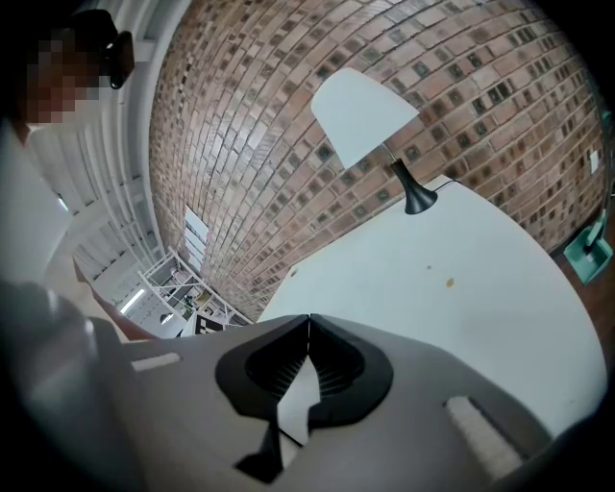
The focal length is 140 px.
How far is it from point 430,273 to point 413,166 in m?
0.360

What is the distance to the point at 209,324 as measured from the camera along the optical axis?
0.638 feet

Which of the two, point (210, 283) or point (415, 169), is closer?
point (415, 169)

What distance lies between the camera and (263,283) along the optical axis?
1.138 metres

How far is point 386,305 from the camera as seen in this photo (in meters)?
0.213

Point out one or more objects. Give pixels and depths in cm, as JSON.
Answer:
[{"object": "lamp", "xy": [365, 116], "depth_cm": 20.6}]

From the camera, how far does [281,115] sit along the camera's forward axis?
405 millimetres

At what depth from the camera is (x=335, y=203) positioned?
0.535 meters

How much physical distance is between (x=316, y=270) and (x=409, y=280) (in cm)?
36.5

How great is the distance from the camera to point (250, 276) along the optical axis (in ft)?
3.778

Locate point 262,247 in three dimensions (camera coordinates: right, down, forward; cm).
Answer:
(-28.0, 1.9, 85.7)

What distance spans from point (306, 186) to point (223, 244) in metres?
0.849

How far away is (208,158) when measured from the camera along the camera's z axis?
613mm

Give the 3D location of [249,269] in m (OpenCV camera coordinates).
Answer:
(-0.470, 0.199, 1.086)

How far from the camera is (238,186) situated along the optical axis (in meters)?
0.653

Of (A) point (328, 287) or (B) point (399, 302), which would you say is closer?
(B) point (399, 302)

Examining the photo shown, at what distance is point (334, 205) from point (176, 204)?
138.5cm

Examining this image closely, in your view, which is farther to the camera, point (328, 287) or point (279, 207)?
point (279, 207)
